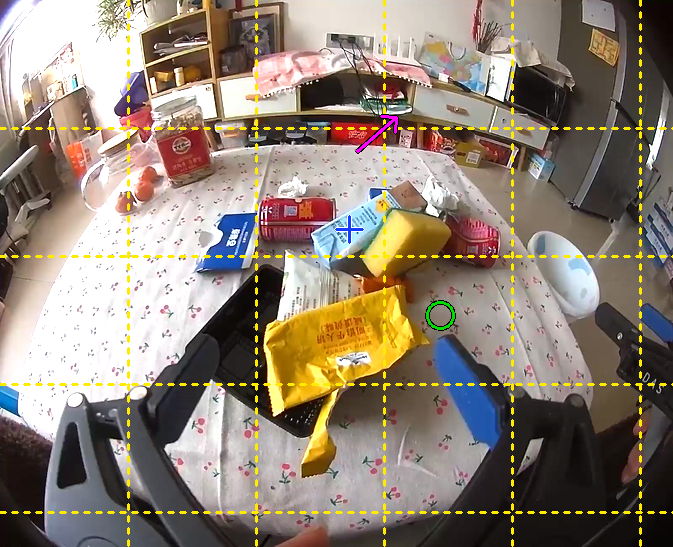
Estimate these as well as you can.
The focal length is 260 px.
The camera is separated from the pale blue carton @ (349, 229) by 244 millimetres.
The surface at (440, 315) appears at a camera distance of 243 millimetres.
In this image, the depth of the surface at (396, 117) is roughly 1073 millimetres.
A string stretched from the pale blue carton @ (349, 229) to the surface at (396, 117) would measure 1119 millimetres.
